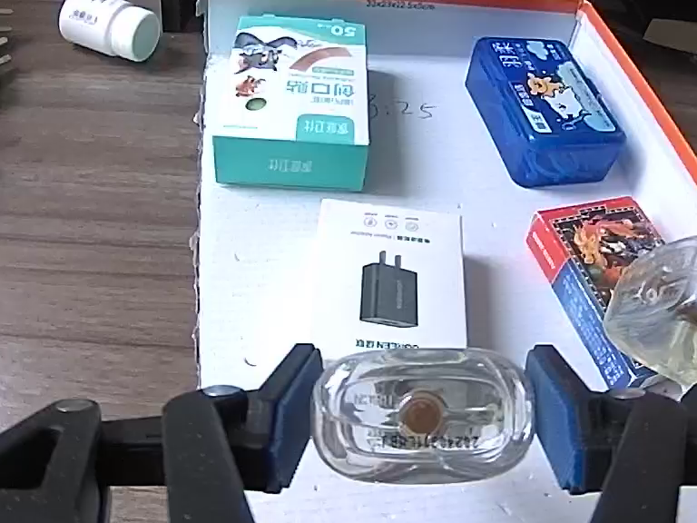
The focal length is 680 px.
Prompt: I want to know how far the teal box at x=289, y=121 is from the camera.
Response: 30 cm

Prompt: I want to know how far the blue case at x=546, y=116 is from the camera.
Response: 33 cm

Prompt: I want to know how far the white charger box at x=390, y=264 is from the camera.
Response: 26 cm

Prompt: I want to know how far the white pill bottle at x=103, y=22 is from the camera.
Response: 34 cm

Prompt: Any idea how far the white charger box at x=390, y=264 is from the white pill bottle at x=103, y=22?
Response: 22 cm

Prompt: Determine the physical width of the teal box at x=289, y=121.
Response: 7 cm

